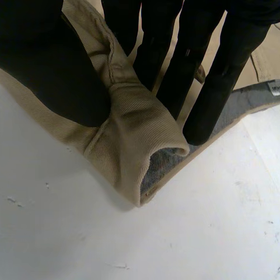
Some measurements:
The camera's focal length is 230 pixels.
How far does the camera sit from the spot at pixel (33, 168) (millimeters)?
110 mm

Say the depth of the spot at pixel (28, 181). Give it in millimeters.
107 mm

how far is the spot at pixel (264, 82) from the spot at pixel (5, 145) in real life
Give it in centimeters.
27.1 cm

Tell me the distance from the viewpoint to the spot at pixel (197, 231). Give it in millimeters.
151 mm

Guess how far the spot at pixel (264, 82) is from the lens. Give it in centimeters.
26.9 cm

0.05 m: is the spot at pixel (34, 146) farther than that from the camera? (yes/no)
Yes

